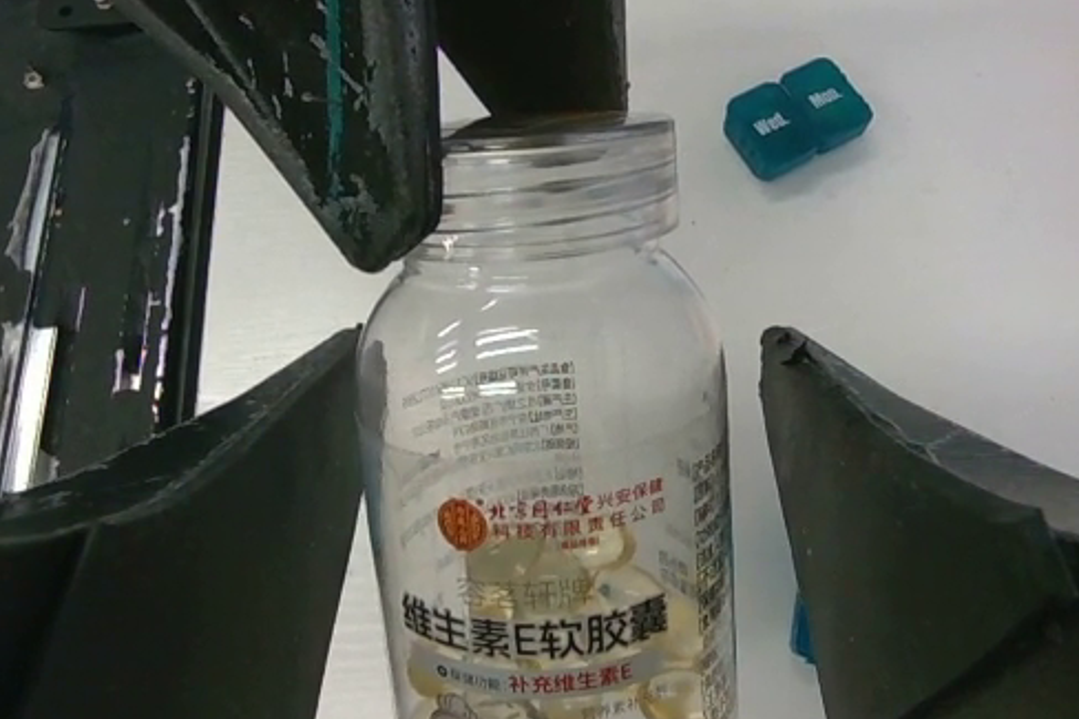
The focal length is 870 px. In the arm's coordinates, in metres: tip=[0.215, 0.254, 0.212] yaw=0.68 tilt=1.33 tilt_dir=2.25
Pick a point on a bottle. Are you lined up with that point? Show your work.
Bottle: pixel (542, 374)
Going straight down, the gripper lands at: (568, 343)
Gap right in the image: about -0.002 m
Gap up in the image: about -0.019 m
Image right, in the arm's axes = (cos(yaw), sin(yaw)) = (cos(0.68), sin(0.68)) = (0.778, 0.629)
Image up, in the arm's axes = (-sin(yaw), cos(yaw)) = (-0.629, 0.778)
Move = gap right * image right + gap up * image up = -0.002 * (0.778, 0.629) + (-0.019) * (-0.629, 0.778) = (0.010, -0.016) m
New position = tip + move = (0.215, 0.254) + (0.010, -0.016) = (0.225, 0.238) m
Length of the move = sqrt(0.010^2 + (-0.016)^2) = 0.019 m
Lined up (within 0.02 m)? 0.019 < 0.02, so yes
